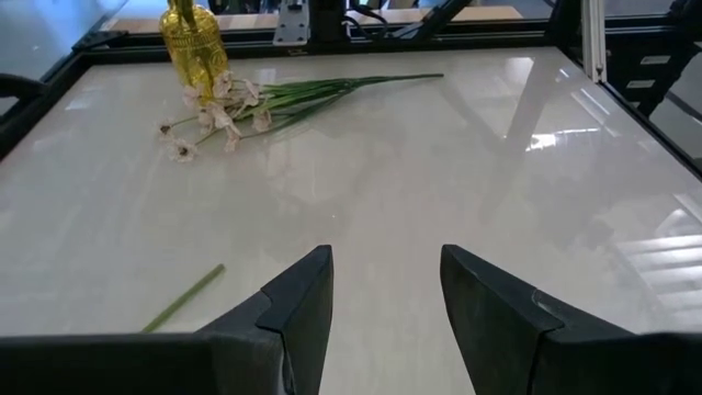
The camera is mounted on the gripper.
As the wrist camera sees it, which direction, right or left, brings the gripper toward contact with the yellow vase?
Left.
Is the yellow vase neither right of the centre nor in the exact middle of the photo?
Yes.
